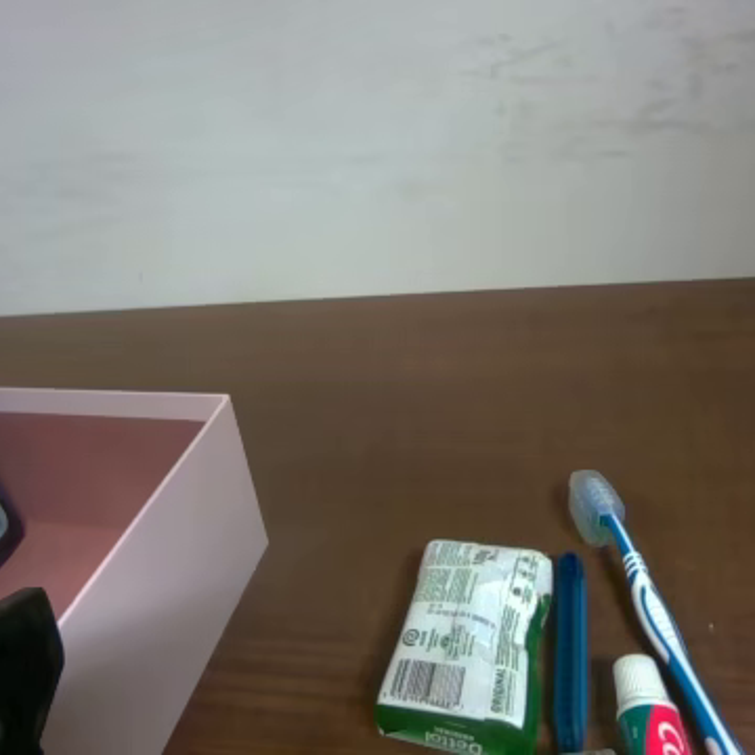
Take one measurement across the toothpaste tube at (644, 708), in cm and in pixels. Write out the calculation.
Real span ≈ 1.9 cm
Opposite edges: (617, 718), (670, 700)
Span in the image = √((670 - 617)² + (718 - 700)²) = 56 px
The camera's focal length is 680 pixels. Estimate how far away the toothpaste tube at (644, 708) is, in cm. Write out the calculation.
Depth = focal length × real span / span in the image = 680 × 1.9 / 56 = 23.1 cm
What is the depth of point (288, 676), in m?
0.286
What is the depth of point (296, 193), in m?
0.597
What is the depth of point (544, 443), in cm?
41.0
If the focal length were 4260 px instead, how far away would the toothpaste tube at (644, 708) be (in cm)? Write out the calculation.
Depth = focal length × real span / span in the image = 4260 × 1.9 / 56 = 144.5 cm
